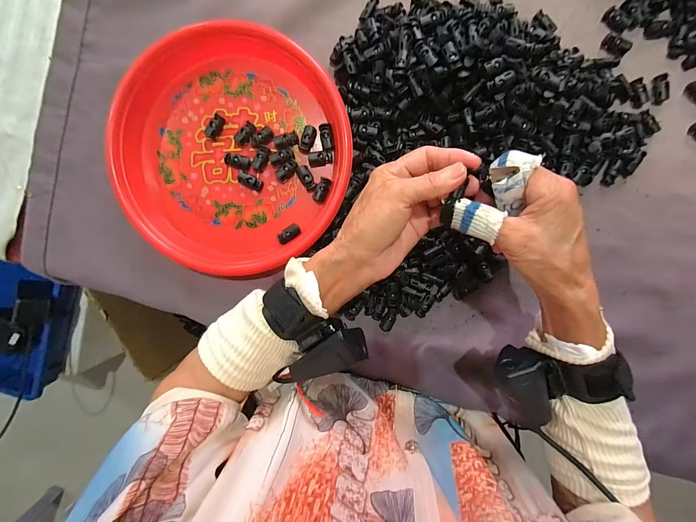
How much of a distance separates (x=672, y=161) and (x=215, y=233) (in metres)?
0.514

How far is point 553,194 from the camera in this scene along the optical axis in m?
0.212

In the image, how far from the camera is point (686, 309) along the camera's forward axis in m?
0.350

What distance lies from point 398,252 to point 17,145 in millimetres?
460

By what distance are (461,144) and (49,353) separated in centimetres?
91.1

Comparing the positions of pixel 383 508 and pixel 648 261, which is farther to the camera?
pixel 648 261

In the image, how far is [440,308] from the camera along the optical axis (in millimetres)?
369

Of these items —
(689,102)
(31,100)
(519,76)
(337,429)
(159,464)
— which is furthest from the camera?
(31,100)

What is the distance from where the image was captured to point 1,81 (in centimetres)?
37.7

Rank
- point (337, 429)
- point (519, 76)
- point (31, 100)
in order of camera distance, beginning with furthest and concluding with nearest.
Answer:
point (31, 100) > point (519, 76) > point (337, 429)

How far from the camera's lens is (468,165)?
0.788 ft

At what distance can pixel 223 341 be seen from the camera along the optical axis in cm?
27.7

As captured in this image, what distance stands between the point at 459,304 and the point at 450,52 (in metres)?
0.262

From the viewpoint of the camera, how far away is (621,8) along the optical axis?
1.072ft

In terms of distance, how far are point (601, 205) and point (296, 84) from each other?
1.202 ft

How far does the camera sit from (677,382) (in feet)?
1.179

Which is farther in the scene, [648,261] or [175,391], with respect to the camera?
[648,261]

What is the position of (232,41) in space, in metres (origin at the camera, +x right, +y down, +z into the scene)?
(-0.120, -0.230, 0.334)

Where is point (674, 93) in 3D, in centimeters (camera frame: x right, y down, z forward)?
(35.3, -18.1, 33.3)

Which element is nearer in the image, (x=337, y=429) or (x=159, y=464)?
(x=159, y=464)

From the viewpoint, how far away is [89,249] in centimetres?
39.1

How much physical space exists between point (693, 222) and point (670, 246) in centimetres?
3.6

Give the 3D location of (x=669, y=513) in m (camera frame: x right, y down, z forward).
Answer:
(1.235, 0.970, 1.184)
